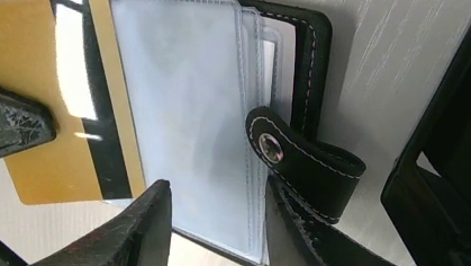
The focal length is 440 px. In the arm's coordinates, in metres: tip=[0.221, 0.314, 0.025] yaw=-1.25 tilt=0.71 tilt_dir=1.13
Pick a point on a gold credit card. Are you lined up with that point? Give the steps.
Gold credit card: pixel (46, 49)
Going straight down, the gripper lands at: (227, 182)
Gap right in the picture ≈ -0.066 m
Gap up in the picture ≈ 0.041 m
Picture right, in the arm's axes = (cos(yaw), sin(yaw)) = (cos(-1.25), sin(-1.25)) = (0.315, -0.949)
Picture up, in the arm's axes = (-sin(yaw), cos(yaw)) = (0.949, 0.315)
Move = gap right × picture right + gap up × picture up = -0.066 × (0.315, -0.949) + 0.041 × (0.949, 0.315) = (0.018, 0.076) m
Goal = tip + move = (0.221, 0.314) + (0.018, 0.076) = (0.239, 0.390) m
Length of the move = √(0.018² + 0.076²) = 0.078 m
Lined up (within 0.02 m)? 0.078 ≥ 0.02, so no
